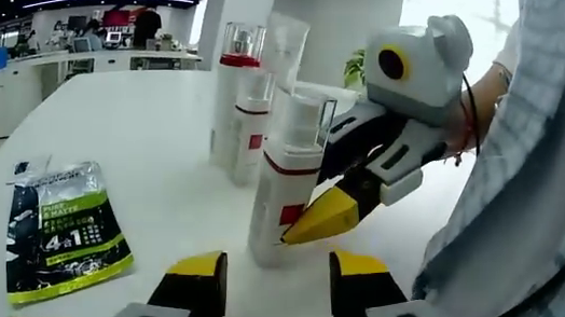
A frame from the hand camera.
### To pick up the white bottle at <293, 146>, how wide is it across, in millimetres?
About 30 mm.

